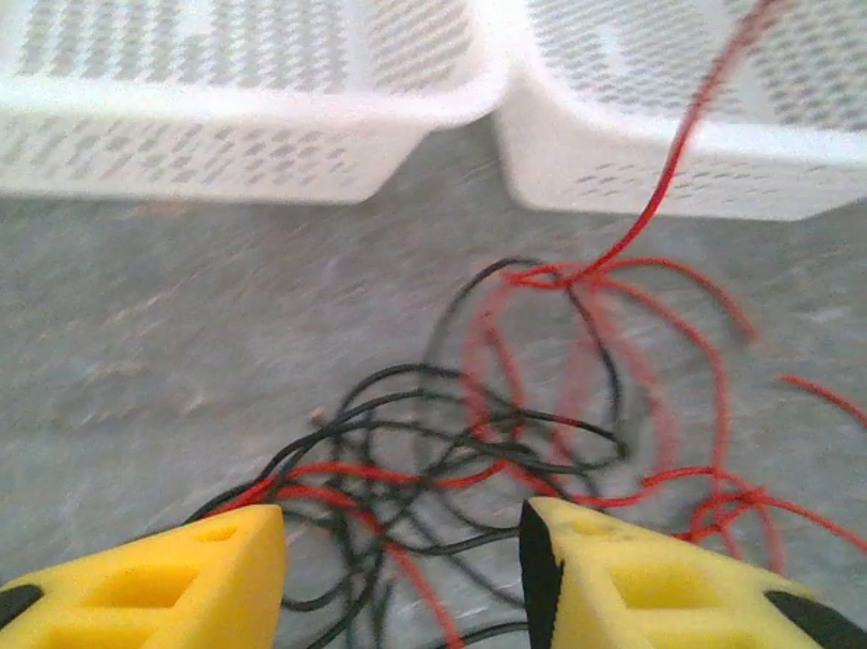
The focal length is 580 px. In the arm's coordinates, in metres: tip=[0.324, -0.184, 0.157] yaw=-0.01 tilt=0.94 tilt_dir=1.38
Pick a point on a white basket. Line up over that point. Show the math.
White basket: at (135, 38)
Going straight down, the gripper lands at: (318, 574)
Gap right in the picture ≈ -0.117 m
Gap up in the picture ≈ 0.268 m
Picture right, in the arm's axes = (cos(yaw), sin(yaw)) = (cos(-0.01), sin(-0.01)) = (1.000, -0.010)
Picture up, in the arm's axes = (-sin(yaw), cos(yaw)) = (0.010, 1.000)
Move = gap right × picture right + gap up × picture up = -0.117 × (1.000, -0.010) + 0.268 × (0.010, 1.000) = (-0.114, 0.269) m
Target = tip + move = (0.324, -0.184) + (-0.114, 0.269) = (0.210, 0.085) m
Distance to move = √((-0.114)² + 0.269²) = 0.292 m
Lined up before moving (within 0.02 m)? 0.292 ≥ 0.02, so no
